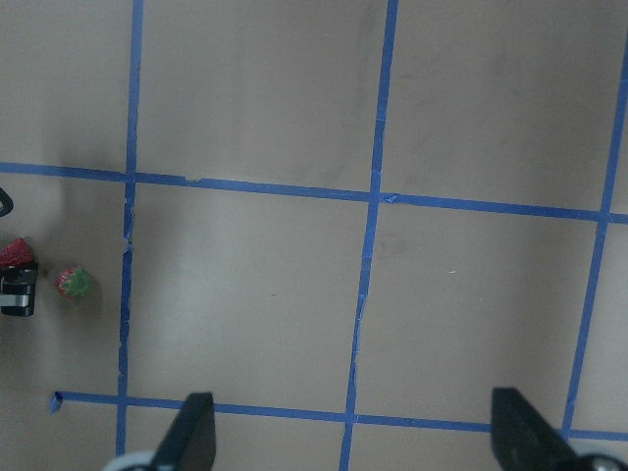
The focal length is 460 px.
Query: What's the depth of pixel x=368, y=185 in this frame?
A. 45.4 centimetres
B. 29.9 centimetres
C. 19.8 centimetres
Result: A. 45.4 centimetres
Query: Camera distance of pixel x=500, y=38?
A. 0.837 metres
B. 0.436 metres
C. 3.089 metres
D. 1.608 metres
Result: B. 0.436 metres
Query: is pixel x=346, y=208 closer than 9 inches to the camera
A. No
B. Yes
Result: A. No
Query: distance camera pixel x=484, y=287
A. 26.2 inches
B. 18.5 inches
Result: B. 18.5 inches
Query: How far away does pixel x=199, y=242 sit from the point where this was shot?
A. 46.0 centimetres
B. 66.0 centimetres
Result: A. 46.0 centimetres
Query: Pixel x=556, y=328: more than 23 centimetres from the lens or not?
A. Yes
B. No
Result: A. Yes
